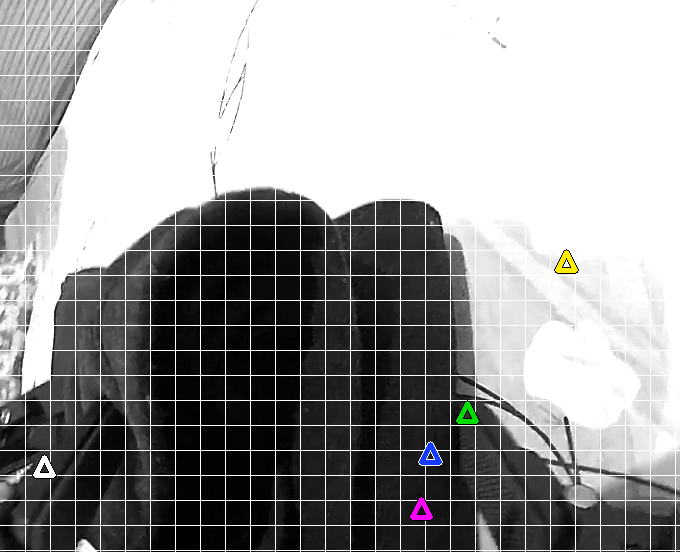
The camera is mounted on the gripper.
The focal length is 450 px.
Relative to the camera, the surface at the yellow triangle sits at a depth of 110 mm.
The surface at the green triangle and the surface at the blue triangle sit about 13 mm from each other.
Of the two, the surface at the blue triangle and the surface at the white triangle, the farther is the surface at the blue triangle.
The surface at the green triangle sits 105 mm from the camera.
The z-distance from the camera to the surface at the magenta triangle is 97 mm.
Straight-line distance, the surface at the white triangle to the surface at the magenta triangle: 86 mm.
